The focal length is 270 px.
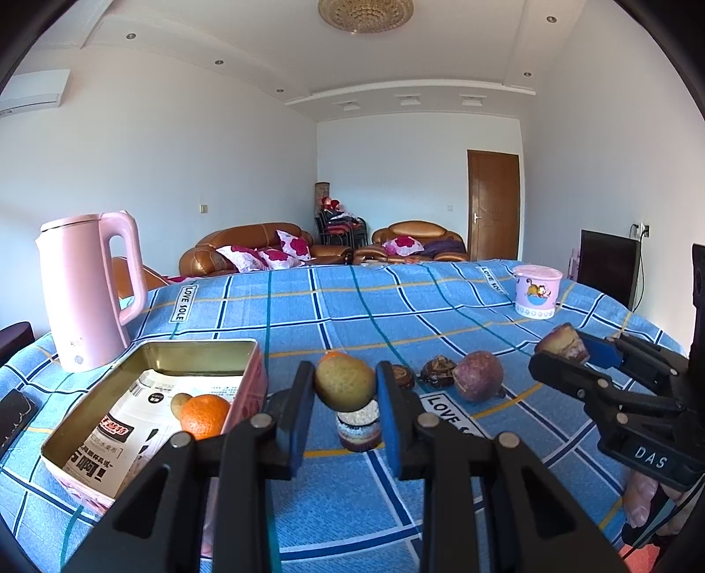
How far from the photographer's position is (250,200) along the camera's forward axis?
120.82 inches

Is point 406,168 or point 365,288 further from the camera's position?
point 406,168

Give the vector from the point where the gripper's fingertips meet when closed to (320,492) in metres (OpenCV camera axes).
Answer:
(-0.015, 0.087, 0.010)

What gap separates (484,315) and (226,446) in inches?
17.29

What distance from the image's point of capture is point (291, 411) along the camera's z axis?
8.3cm

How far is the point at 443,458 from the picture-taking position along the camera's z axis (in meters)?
0.061

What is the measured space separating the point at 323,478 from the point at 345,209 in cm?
462.0

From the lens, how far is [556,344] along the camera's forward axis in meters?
0.120

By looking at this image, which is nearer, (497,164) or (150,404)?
(150,404)

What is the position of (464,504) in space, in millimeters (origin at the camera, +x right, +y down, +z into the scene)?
(28, 47, 45)

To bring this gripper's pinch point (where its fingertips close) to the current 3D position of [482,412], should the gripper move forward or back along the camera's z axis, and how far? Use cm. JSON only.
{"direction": "forward", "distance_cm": 7.5}

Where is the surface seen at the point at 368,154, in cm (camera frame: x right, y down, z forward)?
(39.1, -248.3, 406.7)

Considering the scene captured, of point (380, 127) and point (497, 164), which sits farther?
point (380, 127)

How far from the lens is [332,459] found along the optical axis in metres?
0.170

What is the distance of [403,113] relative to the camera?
3.651 meters

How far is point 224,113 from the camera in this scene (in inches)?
92.18

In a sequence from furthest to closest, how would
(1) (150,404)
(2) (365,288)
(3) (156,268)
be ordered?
(3) (156,268)
(2) (365,288)
(1) (150,404)

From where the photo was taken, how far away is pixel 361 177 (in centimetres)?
421.5

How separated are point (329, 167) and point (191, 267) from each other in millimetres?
3221

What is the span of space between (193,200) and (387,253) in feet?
7.953

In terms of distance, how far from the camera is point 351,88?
2.959 meters

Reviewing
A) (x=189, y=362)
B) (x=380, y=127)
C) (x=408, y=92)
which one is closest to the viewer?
(x=189, y=362)

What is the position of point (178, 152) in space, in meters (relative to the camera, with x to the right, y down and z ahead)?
(-1.633, -1.460, 1.966)

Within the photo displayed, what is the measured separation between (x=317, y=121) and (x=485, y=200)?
3266 mm

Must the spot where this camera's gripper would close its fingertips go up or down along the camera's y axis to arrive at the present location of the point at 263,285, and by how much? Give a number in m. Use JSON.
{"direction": "up", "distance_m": 0.063}

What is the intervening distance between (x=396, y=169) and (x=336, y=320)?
14.067 ft

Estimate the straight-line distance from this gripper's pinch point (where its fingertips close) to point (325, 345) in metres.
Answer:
0.209
